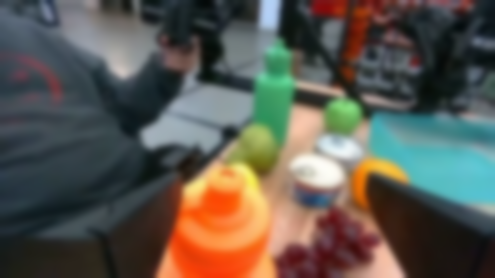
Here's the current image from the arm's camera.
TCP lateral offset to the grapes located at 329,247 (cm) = right by 7.2
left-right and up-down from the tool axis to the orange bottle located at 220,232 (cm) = left by 2.3, down by 2.2
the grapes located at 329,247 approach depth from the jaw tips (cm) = 10.6
